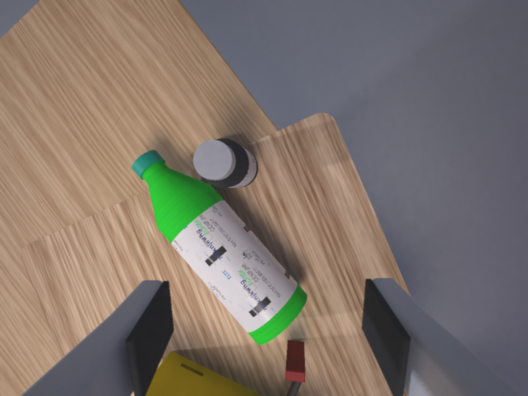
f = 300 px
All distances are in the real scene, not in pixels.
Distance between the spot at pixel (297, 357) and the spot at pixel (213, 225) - 16 cm
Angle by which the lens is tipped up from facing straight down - 7 deg
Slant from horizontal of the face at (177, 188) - 40 deg
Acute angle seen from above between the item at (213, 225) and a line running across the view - 48 deg
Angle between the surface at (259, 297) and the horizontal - 14 deg
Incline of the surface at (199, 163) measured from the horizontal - 0 deg
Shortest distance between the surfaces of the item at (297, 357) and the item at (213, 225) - 3 cm
